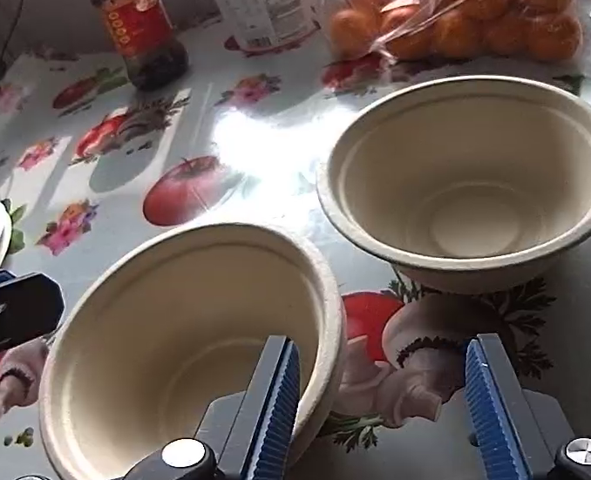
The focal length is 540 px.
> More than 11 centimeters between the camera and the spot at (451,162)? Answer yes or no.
Yes.
